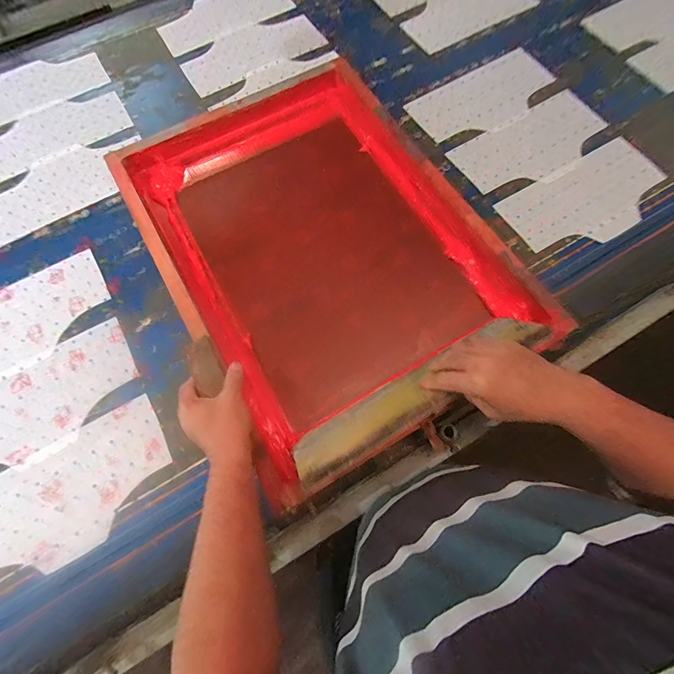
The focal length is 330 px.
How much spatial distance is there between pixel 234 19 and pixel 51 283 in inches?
30.38

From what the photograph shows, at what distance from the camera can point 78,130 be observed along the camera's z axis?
0.726 metres

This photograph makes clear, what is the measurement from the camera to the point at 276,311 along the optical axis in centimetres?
56.4

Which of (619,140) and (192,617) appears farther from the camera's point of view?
(619,140)

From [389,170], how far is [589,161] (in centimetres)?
40.3

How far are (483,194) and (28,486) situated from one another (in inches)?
36.21

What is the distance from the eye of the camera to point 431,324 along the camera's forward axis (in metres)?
0.555

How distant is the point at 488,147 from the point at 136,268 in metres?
0.725

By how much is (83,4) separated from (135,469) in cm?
121.8

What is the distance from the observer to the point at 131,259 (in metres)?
0.612

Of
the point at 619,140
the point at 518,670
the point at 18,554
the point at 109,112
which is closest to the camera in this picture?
the point at 518,670

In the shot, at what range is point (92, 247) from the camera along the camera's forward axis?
62.6 centimetres

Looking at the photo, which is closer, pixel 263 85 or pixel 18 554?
pixel 18 554

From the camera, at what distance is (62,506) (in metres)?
0.490

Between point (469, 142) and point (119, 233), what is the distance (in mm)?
729

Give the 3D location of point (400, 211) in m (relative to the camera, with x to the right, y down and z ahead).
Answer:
(0.120, -0.236, 0.622)

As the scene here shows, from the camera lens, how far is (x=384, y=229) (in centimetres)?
60.4

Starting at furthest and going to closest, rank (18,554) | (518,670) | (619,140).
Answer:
(619,140) > (18,554) > (518,670)

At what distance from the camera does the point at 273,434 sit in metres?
0.508

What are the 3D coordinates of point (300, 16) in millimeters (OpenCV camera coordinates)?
(-92, -804, 831)

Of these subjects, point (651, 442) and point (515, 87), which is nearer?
point (651, 442)

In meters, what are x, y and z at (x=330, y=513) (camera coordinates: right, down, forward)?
(-0.009, 0.261, 0.489)

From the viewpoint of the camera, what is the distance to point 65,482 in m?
0.501
